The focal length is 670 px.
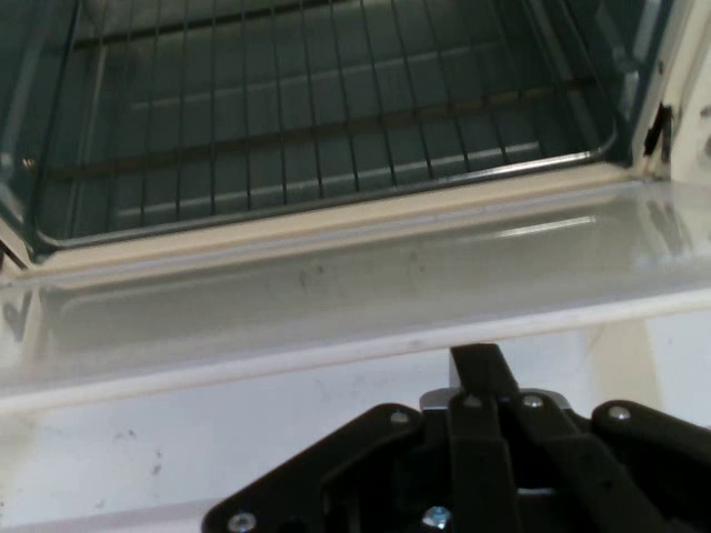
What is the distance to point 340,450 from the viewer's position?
123 millimetres

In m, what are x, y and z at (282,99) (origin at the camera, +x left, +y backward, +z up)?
(0.049, -0.451, 0.112)

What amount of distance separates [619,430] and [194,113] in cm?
38.5

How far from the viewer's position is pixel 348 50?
1.533 feet

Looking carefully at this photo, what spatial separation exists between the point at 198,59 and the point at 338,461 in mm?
422

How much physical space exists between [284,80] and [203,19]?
3.66 inches

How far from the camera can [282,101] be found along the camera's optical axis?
1.474 ft

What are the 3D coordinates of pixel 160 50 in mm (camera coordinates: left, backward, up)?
(142, -492, 157)

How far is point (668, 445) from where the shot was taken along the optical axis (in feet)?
0.407

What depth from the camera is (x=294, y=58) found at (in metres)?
0.471

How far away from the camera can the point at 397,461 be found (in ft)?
0.423

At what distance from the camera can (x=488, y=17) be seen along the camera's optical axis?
1.524 ft

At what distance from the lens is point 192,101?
1.513ft

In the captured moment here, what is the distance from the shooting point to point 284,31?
486mm

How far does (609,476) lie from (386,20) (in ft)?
1.398

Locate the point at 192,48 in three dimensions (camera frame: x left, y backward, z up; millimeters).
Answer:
(118, -490, 158)
